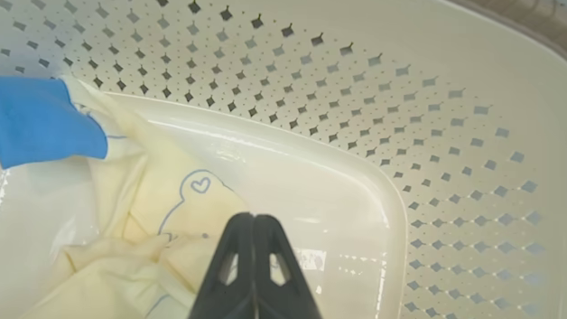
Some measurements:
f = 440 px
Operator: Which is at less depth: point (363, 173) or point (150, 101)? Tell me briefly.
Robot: Looks like point (150, 101).
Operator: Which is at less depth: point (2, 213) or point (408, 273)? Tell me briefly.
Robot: Looks like point (2, 213).
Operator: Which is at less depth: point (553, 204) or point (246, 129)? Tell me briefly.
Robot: Looks like point (553, 204).
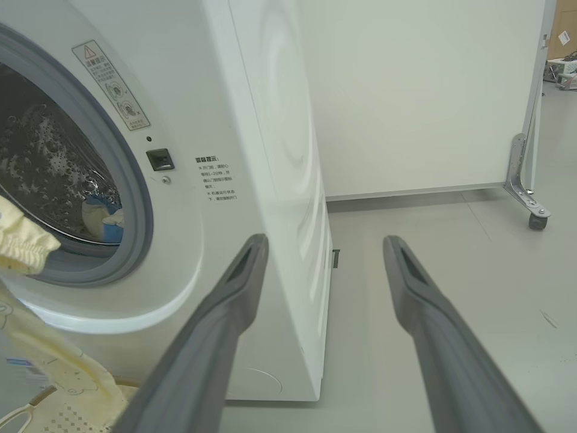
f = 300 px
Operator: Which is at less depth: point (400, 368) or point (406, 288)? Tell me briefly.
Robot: Looks like point (406, 288).
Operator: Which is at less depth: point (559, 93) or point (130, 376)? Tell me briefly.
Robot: Looks like point (130, 376).
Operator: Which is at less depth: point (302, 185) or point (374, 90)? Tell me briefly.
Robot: Looks like point (302, 185).
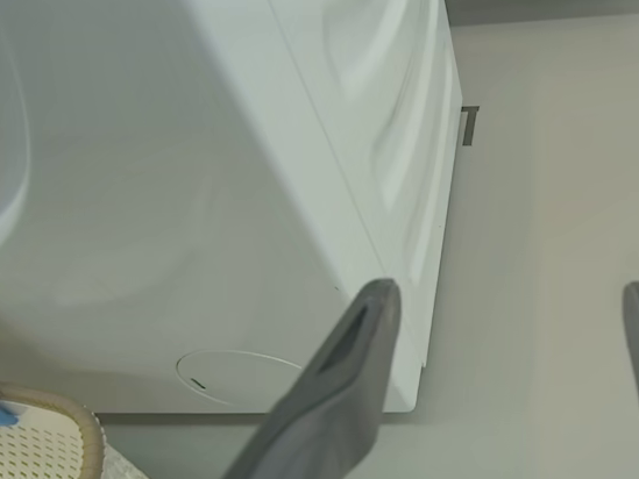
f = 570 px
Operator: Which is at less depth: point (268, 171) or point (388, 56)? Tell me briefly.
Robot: Looks like point (268, 171).
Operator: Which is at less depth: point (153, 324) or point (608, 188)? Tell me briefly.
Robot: Looks like point (153, 324).
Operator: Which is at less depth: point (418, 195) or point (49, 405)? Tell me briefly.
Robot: Looks like point (49, 405).
